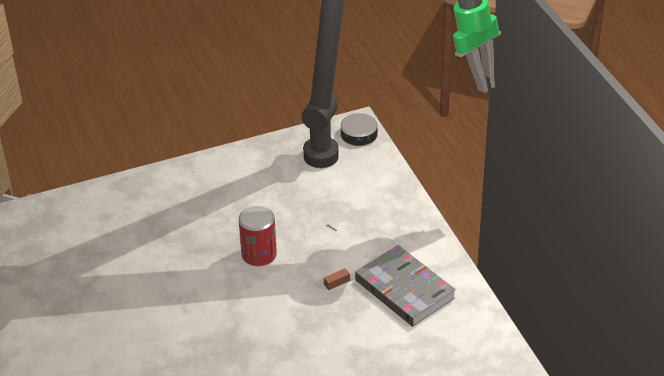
Input: Given pixel (464, 16) and pixel (255, 66), return the one farther from the camera.
Output: pixel (255, 66)
Input: How far would I have to move to get from the book at pixel (405, 285) to pixel (484, 22) in a straight line (metres)?
Output: 0.55 meters
Input: What is the true 3D distance from the block at pixel (337, 279) to the can at pixel (359, 129) (metres)?
Output: 0.46 meters
Input: the depth at the block at pixel (337, 279) (metres)?
Output: 2.84 meters
